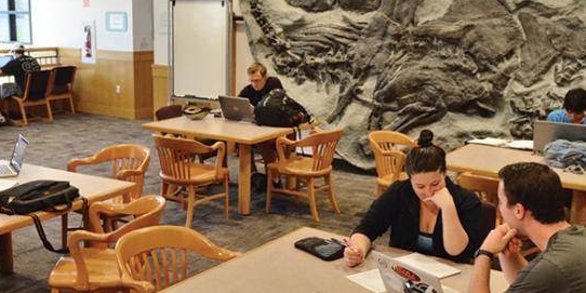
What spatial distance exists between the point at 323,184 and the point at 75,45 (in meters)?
6.07

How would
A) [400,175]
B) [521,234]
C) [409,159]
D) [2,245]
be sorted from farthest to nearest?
[400,175] → [2,245] → [409,159] → [521,234]

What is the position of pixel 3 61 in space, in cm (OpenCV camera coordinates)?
(-439, -130, 1064)

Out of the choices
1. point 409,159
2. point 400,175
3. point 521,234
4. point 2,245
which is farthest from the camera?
point 400,175

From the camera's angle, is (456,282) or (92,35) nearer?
(456,282)

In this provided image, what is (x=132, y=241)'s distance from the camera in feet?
9.03

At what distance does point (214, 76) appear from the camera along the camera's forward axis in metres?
8.34

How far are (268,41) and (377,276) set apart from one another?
5.57 m

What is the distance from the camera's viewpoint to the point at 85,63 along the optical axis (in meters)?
11.1

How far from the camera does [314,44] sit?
756 cm

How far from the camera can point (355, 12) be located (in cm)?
731

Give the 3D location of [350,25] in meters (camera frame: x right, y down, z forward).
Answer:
(0.59, -1.24, 7.34)

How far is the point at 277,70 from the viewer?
25.9ft

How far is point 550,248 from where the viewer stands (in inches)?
81.8

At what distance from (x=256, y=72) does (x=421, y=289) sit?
4539mm

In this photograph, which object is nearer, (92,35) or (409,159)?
(409,159)

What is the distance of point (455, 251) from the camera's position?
2.76 m

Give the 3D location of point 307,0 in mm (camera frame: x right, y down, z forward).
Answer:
(152, -1543, 7542)

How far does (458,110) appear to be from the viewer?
6.89 m

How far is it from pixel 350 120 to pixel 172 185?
7.48ft

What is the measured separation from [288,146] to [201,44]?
9.92 ft

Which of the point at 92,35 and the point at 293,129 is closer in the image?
the point at 293,129

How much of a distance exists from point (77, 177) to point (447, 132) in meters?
3.97
